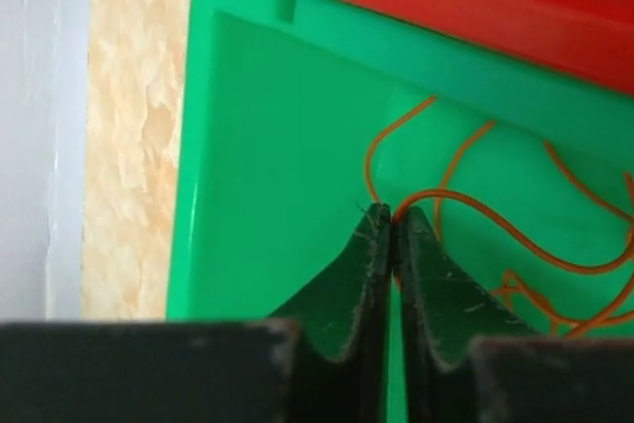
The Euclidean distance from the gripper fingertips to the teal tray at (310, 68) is 0.05 metres.
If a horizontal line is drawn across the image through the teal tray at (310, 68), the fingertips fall below it.
